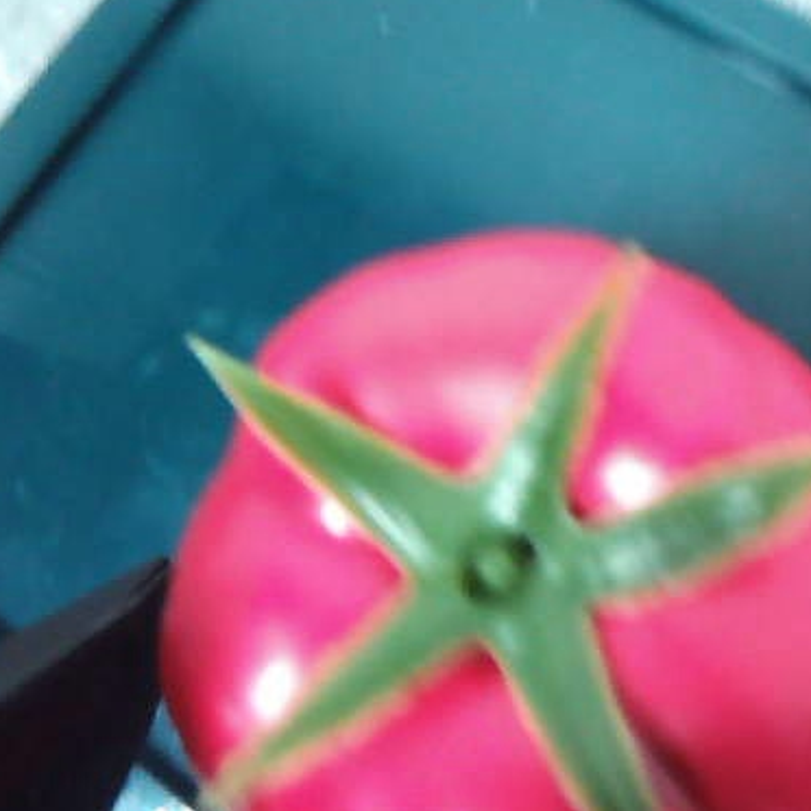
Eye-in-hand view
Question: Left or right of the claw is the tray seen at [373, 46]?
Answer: left

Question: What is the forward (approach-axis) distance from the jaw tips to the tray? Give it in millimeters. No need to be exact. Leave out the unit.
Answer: 70

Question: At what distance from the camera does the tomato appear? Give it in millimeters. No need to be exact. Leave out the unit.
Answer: 79

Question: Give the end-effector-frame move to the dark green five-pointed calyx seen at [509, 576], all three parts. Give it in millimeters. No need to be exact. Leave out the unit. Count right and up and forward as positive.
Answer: [-3, 26, -36]

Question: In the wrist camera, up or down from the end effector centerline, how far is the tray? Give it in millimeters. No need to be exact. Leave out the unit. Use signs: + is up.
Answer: 60

